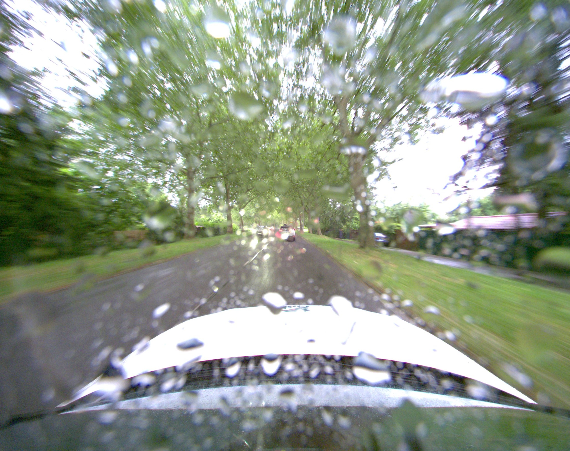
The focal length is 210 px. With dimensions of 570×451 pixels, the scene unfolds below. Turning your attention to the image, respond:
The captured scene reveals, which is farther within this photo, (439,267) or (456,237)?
(456,237)

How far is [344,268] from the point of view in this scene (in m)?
7.39

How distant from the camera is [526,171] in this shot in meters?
7.12

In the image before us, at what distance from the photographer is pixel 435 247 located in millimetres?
15637

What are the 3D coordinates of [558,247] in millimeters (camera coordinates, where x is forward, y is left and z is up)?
(8487, -10734, -917)

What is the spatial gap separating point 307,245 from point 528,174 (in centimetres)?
1152

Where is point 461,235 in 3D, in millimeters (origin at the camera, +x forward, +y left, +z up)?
(13282, -10735, -723)

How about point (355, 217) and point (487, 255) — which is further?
point (355, 217)

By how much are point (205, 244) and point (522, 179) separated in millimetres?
16288

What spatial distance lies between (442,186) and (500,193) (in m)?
4.11

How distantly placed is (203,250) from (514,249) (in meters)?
16.4

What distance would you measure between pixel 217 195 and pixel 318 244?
31.3 meters

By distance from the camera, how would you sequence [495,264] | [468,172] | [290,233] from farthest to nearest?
[290,233] > [468,172] > [495,264]

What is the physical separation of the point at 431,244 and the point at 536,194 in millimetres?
8236

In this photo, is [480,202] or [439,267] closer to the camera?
[439,267]

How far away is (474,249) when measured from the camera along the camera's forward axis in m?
12.3

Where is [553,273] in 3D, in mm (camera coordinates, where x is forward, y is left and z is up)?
(7832, -9725, -1779)

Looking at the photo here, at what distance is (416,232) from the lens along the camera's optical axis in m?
18.2

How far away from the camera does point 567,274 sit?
25.0 ft

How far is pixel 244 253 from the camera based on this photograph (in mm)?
11433

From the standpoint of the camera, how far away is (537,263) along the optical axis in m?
9.20

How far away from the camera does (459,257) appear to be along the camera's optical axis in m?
12.2

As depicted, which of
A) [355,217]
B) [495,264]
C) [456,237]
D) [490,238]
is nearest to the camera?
[495,264]
